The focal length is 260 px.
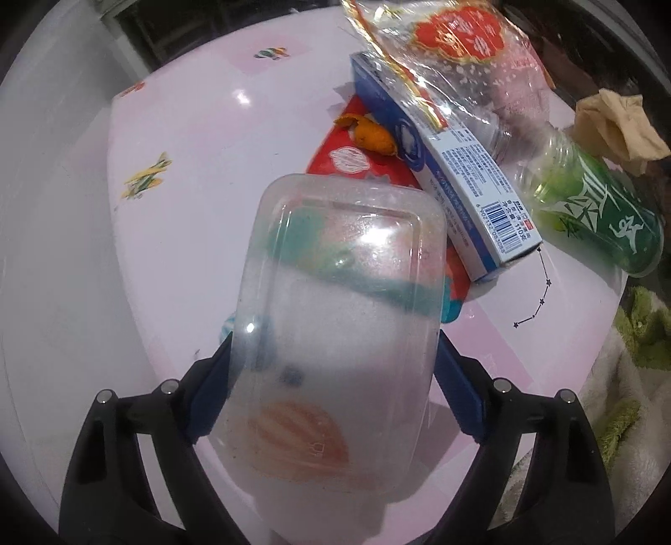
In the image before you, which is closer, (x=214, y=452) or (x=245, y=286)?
(x=245, y=286)

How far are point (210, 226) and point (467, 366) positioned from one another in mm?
206

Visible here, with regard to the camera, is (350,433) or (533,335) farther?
(533,335)

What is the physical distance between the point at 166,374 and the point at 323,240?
0.596ft

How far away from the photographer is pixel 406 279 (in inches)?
4.01

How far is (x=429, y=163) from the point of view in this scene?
15.5 centimetres

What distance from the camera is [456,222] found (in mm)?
155

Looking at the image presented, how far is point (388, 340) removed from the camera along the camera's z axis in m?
0.10

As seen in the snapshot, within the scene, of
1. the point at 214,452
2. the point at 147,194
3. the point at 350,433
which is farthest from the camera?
the point at 147,194

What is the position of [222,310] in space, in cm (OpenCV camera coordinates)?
(-8.6, 3.1, 17.8)

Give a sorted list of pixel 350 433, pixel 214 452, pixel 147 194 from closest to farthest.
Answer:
pixel 350 433, pixel 214 452, pixel 147 194

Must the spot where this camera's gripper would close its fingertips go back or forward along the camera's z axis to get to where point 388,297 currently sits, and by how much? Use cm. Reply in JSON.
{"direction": "back", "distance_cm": 3.0}

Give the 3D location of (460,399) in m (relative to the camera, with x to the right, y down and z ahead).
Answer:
(0.046, 0.049, 0.080)

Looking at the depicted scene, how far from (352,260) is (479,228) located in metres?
0.09

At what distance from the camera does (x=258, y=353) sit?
0.318 feet

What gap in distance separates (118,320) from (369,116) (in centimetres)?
30.2

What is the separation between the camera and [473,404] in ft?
0.23

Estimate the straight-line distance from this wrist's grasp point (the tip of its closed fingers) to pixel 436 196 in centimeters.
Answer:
11.6

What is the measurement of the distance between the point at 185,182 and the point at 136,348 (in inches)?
6.46

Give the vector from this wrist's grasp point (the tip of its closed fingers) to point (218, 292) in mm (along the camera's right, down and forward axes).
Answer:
(-90, -17, 51)

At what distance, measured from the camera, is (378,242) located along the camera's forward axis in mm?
105

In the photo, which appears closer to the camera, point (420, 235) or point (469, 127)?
point (420, 235)

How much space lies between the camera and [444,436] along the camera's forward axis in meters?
0.14

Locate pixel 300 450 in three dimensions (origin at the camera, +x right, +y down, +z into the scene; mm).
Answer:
(-16, 77, 88)

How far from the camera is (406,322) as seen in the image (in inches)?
3.87

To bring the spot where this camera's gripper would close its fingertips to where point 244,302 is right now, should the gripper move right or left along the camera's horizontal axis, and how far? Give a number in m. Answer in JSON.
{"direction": "left", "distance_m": 0.038}

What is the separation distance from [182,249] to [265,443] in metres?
0.17
